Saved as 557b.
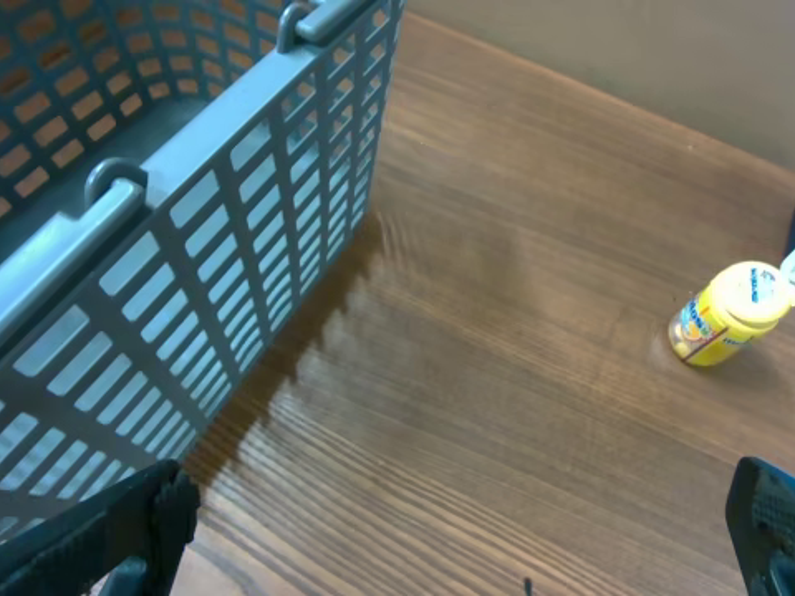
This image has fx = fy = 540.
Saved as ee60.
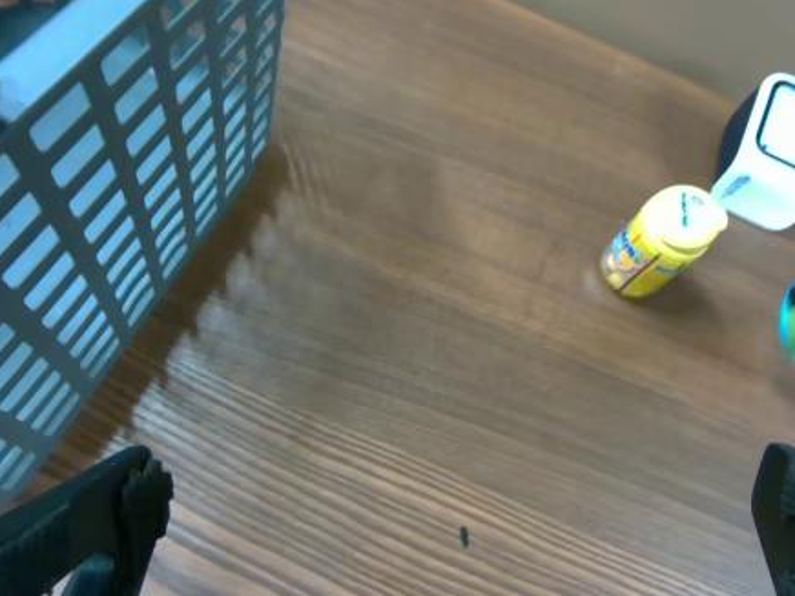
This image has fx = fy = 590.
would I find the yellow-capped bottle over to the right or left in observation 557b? right
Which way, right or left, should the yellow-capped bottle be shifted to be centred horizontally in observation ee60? left
